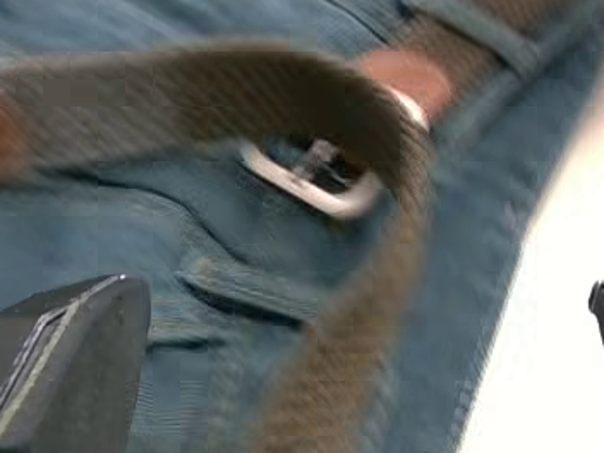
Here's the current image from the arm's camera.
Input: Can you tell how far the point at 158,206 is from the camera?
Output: ~16.9 cm
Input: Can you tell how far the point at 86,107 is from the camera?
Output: ~16.9 cm
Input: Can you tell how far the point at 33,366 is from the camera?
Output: ~6.7 cm
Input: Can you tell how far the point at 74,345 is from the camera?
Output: ~7.1 cm
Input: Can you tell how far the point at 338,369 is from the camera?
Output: ~12.7 cm
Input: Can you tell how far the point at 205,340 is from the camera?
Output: ~15.4 cm
